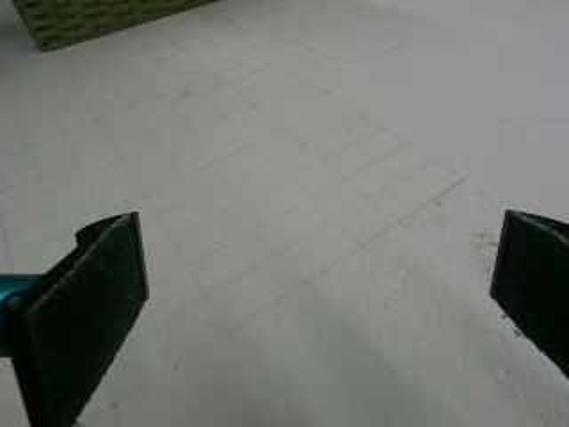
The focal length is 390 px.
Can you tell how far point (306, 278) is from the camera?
Somewhere near 16.9 cm.
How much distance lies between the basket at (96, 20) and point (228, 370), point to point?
Looks like 36.7 cm.
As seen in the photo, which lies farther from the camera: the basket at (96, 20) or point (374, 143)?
The basket at (96, 20) is further.
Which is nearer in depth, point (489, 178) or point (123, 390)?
Going with point (123, 390).
